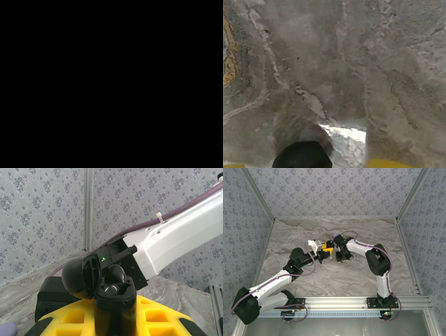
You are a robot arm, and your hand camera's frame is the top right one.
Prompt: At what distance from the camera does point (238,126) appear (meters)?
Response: 0.096 m.

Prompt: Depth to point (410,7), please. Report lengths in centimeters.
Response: 8.0 cm.

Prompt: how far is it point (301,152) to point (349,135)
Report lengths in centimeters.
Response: 1.4 cm.

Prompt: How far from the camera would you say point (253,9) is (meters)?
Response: 0.081 m.

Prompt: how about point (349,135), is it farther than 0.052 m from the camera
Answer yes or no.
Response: Yes.

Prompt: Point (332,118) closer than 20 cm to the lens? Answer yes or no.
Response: Yes.

